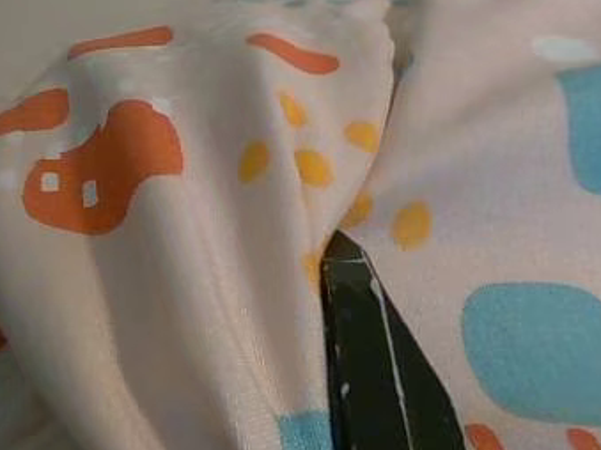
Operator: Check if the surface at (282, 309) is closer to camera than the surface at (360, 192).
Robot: yes
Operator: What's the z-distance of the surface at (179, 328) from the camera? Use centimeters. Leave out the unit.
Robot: 7.5
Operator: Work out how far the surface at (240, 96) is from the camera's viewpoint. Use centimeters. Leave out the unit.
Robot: 10.5
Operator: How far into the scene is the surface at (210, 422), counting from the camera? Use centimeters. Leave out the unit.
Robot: 7.0
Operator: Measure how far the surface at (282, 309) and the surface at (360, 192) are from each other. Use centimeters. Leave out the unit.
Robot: 4.2
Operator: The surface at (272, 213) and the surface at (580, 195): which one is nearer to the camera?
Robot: surface at (272, 213)
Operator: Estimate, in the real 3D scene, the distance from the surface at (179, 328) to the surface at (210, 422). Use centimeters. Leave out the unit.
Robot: 1.1
